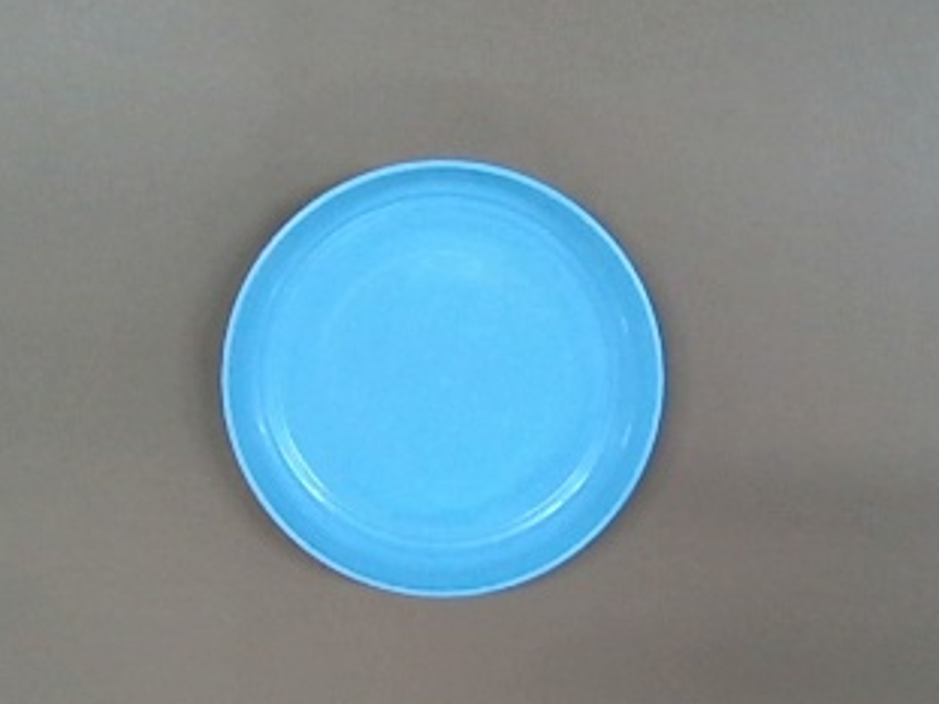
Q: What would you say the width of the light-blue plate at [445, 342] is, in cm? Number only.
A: 19.8
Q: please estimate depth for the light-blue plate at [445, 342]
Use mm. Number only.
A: 537
